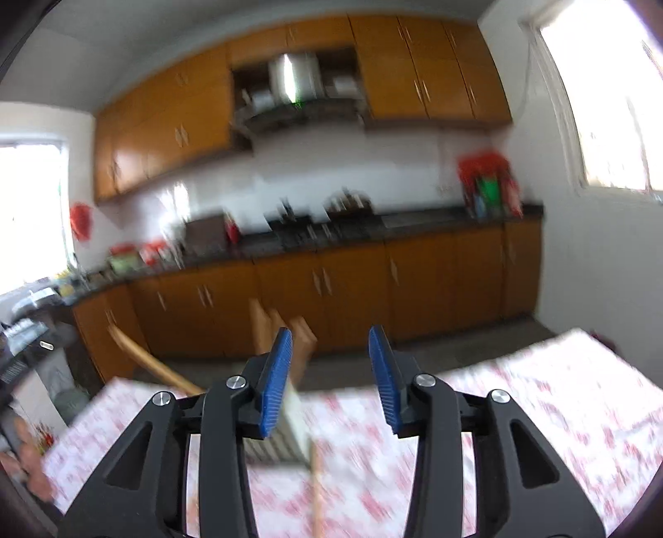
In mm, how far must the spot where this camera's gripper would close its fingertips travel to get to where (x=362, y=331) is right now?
1405

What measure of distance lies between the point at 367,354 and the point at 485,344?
765mm

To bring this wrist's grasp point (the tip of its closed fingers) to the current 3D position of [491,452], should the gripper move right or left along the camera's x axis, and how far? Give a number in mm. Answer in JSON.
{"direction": "right", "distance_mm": 44}

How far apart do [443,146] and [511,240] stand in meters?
0.919

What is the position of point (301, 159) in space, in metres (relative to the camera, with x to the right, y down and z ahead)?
(-0.224, -0.821, 1.782)

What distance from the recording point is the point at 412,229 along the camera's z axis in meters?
1.370

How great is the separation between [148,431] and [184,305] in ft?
5.633

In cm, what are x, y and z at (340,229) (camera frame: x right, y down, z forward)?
(5.8, -24.5, 156.1)

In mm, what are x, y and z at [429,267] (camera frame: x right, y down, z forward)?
(558, -7, 1372)

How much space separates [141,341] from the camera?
1.522 metres

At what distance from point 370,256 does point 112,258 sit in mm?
2219

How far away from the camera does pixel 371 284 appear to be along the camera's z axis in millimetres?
1409

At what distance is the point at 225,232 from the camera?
1.867 metres

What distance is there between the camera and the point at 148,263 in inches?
70.62

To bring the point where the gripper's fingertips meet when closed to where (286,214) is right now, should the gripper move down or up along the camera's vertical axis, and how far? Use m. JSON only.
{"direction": "up", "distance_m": 0.354}

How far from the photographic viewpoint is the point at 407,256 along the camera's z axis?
136.4cm

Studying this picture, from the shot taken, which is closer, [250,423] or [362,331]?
[250,423]

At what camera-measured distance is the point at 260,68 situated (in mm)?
1363

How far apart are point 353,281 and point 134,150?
197.0 cm

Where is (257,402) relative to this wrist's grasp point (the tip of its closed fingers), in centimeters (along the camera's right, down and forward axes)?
(-2.5, 0.6, -5.8)

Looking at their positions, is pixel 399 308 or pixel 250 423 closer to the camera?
pixel 250 423

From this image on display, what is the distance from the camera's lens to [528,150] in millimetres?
1239

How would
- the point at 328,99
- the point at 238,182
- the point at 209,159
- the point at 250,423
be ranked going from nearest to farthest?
the point at 250,423 → the point at 328,99 → the point at 209,159 → the point at 238,182

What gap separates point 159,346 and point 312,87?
85.33 inches

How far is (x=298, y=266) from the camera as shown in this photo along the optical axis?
4.595 feet

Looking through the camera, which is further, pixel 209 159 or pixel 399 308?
pixel 209 159

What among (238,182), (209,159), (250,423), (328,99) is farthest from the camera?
(238,182)
